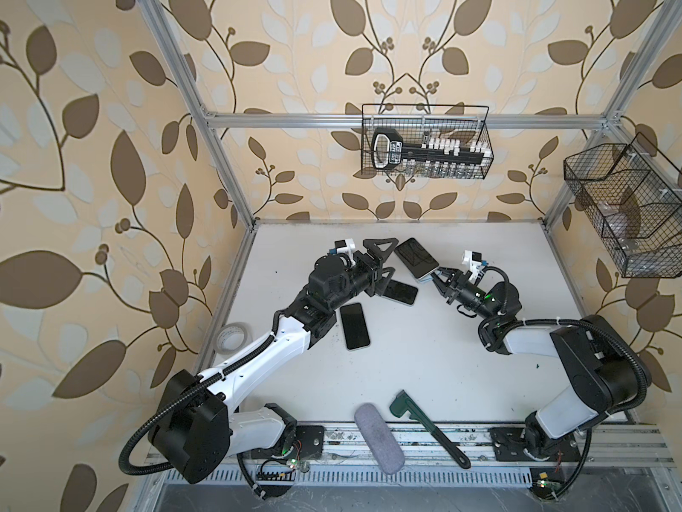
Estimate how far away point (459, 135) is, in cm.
95.0
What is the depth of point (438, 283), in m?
0.774
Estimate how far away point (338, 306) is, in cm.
64.1
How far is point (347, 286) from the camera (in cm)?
64.4
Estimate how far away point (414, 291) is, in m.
1.031
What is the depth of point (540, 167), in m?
1.071
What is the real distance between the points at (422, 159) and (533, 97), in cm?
36.8
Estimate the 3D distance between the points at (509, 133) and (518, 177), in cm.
18.3
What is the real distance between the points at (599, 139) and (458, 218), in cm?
51.0
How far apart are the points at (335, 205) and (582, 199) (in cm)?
80.2
